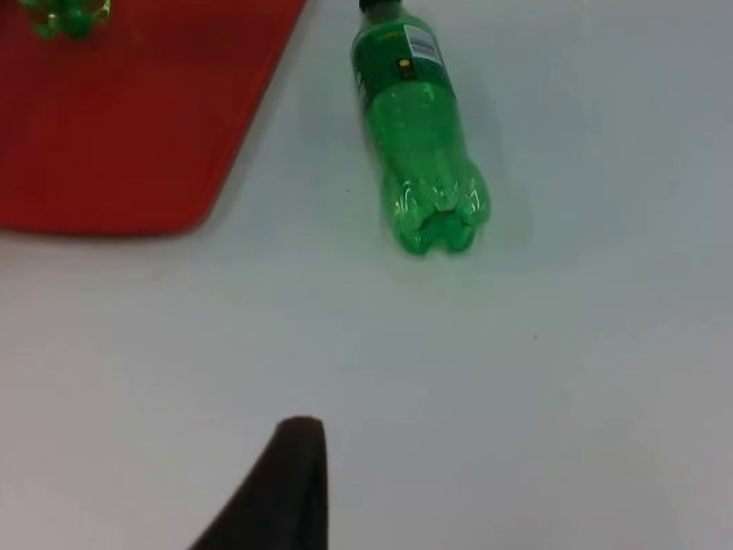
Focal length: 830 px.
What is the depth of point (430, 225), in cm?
47.2
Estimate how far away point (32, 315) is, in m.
0.475
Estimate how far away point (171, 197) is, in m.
0.527
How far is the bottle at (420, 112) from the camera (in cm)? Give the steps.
Real size ≈ 5.7 cm
Edges: (369, 130), (457, 100)
Size in pixels = √((457 - 369)² + (130 - 100)²) = 93 px
Depth = focal length × real size / size in pixels = 830 × 5.7 / 93 = 50.9 cm
